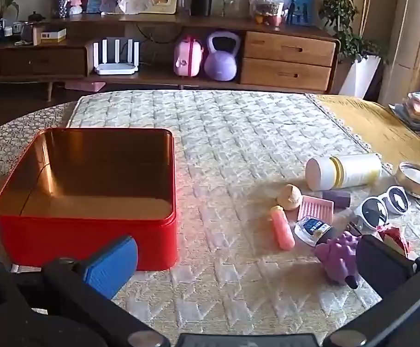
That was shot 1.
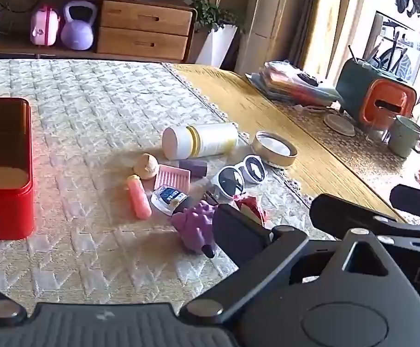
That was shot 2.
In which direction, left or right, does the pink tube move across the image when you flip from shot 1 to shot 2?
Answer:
Left.
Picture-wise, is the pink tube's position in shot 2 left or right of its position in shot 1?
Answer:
Left.
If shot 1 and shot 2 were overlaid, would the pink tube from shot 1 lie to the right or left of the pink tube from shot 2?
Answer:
Right.
